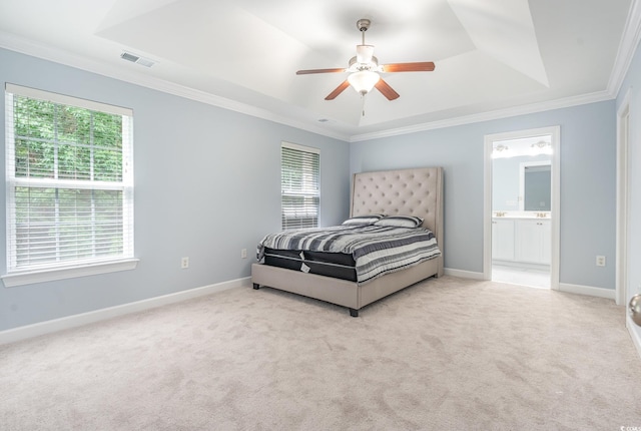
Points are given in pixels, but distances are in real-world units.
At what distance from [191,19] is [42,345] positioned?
109 inches

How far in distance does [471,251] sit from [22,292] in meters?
4.91

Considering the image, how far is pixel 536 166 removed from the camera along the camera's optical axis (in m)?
6.07

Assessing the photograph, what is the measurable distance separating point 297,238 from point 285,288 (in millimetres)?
574

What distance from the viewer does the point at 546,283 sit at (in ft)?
14.4

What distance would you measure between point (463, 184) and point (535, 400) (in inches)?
132

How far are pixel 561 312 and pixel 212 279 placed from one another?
3.68 meters

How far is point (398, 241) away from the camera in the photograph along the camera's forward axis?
374cm

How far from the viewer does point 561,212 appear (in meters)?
3.87

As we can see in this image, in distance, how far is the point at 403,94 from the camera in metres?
4.33

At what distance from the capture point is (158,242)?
131 inches

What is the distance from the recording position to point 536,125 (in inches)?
160

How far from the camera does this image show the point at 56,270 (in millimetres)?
2674

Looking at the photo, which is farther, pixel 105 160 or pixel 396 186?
pixel 396 186

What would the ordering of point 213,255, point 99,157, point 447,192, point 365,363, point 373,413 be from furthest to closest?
point 447,192 > point 213,255 > point 99,157 > point 365,363 > point 373,413

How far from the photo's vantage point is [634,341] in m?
2.40

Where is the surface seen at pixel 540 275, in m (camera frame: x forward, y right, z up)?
(4.90, 3.32, -0.90)

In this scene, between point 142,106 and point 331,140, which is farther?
point 331,140

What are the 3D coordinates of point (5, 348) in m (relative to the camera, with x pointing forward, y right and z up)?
(2.38, -2.31, -0.97)

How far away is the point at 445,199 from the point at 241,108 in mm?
3144

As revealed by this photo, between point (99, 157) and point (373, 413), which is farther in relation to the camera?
point (99, 157)

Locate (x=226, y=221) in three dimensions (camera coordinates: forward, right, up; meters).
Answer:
(3.98, -1.15, -0.07)

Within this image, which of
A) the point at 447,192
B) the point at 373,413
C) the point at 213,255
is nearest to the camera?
the point at 373,413
